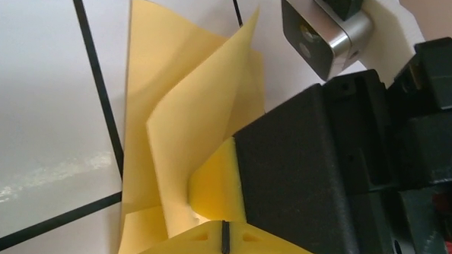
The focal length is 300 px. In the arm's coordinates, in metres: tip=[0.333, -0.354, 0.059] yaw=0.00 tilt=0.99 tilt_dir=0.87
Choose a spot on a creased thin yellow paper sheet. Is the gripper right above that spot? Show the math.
Creased thin yellow paper sheet: at (170, 47)
Where the gripper would land: (146, 226)
Error right in the image ~ 0.006 m
Error up in the image ~ 0.085 m
Image right, in the arm's axes = (cos(yaw), sin(yaw)) = (cos(0.00), sin(0.00)) = (1.000, 0.000)
Image up, in the arm's axes = (-sin(yaw), cos(yaw)) = (0.000, 1.000)
Move = error right * image right + error up * image up = 0.006 * (1.000, 0.000) + 0.085 * (0.000, 1.000) = (0.006, 0.085) m
New position = tip + move = (0.333, -0.354) + (0.006, 0.085) = (0.339, -0.269) m
Distance to move = sqrt(0.006**2 + 0.085**2) = 0.085 m
Lined up (within 0.02 m)? 0.085 >= 0.02, so no
